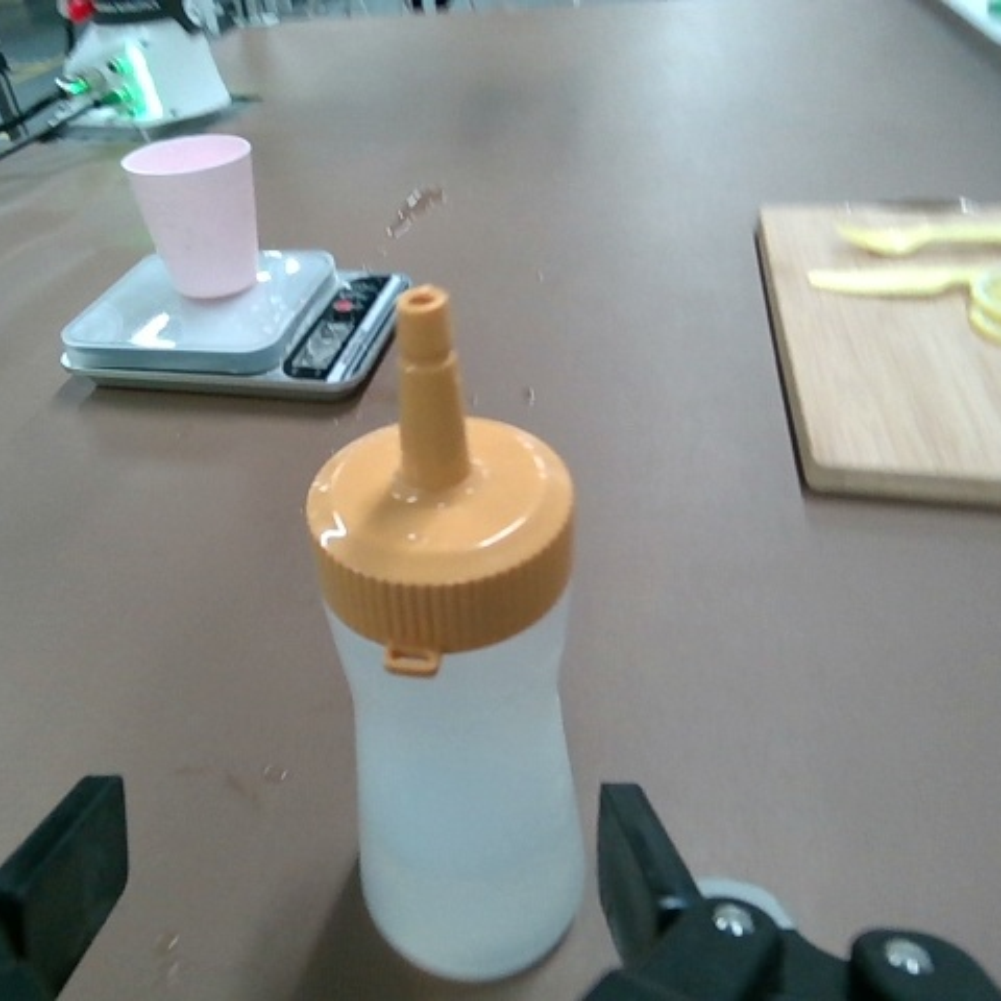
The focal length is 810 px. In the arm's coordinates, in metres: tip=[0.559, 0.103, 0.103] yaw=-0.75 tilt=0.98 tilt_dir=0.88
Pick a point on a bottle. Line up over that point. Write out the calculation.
Bottle: pixel (459, 710)
Spot straight below the gripper: (412, 951)
Offset right in the image ≈ 0.020 m
Offset up in the image ≈ 0.005 m
Image right, in the arm's axes = (cos(yaw), sin(yaw)) = (cos(-0.75), sin(-0.75)) = (0.732, -0.682)
Image up, in the arm's axes = (-sin(yaw), cos(yaw)) = (0.682, 0.732)
Move = offset right · image right + offset up · image up = 0.020 · (0.732, -0.682) + 0.005 · (0.682, 0.732) = (0.018, -0.010) m
New position = tip + move = (0.559, 0.103) + (0.018, -0.010) = (0.577, 0.093) m
Length of the move = √(0.018² + (-0.010)²) = 0.021 m
Lined up already (within 0.02 m)? 0.021 ≥ 0.02, so no
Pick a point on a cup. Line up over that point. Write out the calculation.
Cup: pixel (192, 207)
Spot straight below the gripper: (412, 951)
Offset right in the image ≈ -0.118 m
Offset up in the image ≈ 0.382 m
Image right, in the arm's axes = (cos(yaw), sin(yaw)) = (cos(-0.75), sin(-0.75)) = (0.732, -0.682)
Image up, in the arm's axes = (-sin(yaw), cos(yaw)) = (0.682, 0.732)
Move = offset right · image right + offset up · image up = -0.118 · (0.732, -0.682) + 0.382 · (0.682, 0.732) = (0.174, 0.360) m
New position = tip + move = (0.559, 0.103) + (0.174, 0.360) = (0.733, 0.463) m
Length of the move = √(0.174² + 0.360²) = 0.400 m
Lined up already (within 0.02 m)? 0.400 ≥ 0.02, so no
